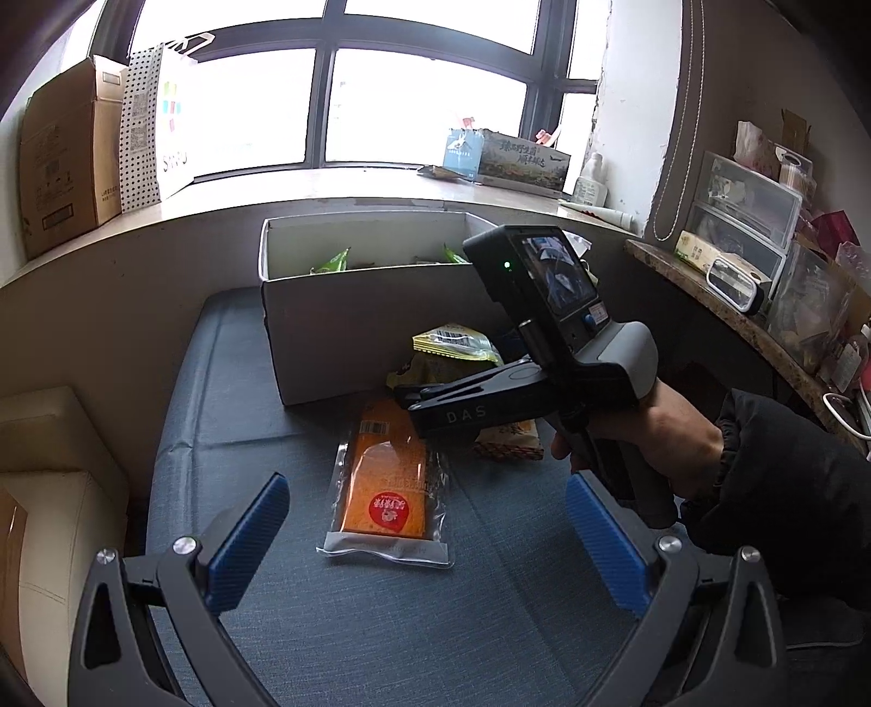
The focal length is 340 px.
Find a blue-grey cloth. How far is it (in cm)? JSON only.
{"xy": [381, 626], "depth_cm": 15.6}
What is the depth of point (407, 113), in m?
0.81
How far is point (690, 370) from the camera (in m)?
1.04
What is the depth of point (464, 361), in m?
0.25
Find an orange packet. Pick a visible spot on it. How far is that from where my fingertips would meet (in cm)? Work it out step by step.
Where the fingertips would meet: at (429, 464), depth ≈ 13.1 cm
Orange packet: at (390, 479), depth ≈ 22.7 cm
Forward = object depth − fingertip depth = 22.7 − 13.1 = 9.6 cm
Right of the fingertips ≈ -2.8 cm
Down from the fingertips ≈ 3.7 cm
Distance = √(forward² + right² + down²) = √(9.6² + (-2.8)² + 3.7²) = 10.7 cm
